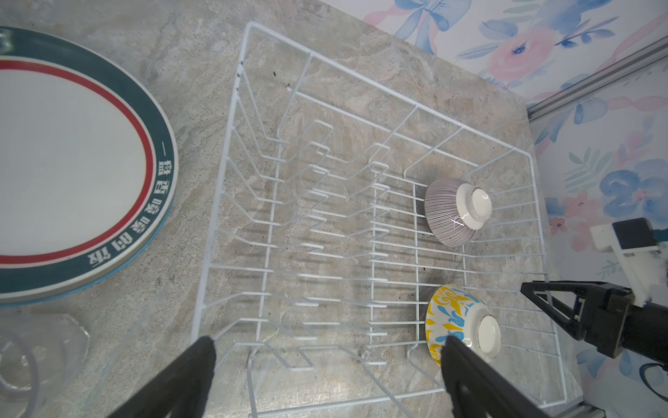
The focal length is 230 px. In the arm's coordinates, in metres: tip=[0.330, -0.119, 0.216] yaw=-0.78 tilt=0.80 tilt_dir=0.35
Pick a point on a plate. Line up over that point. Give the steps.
Plate: pixel (89, 159)
Where the gripper would land: (255, 301)
Error right in the image ≈ -0.159 m
Error up in the image ≈ 0.124 m
Image right, in the arm's axes = (cos(yaw), sin(yaw)) = (cos(-0.78), sin(-0.78)) = (0.711, -0.703)
Image up, in the arm's axes = (-sin(yaw), cos(yaw)) = (0.703, 0.711)
Move = error right * image right + error up * image up = -0.159 * (0.711, -0.703) + 0.124 * (0.703, 0.711) = (-0.026, 0.200) m
New position = tip + move = (0.330, -0.119) + (-0.026, 0.200) = (0.304, 0.081) m
Distance to move = sqrt((-0.026)^2 + 0.200^2) = 0.202 m
Lined up before moving (within 0.02 m)? 0.202 >= 0.02, so no
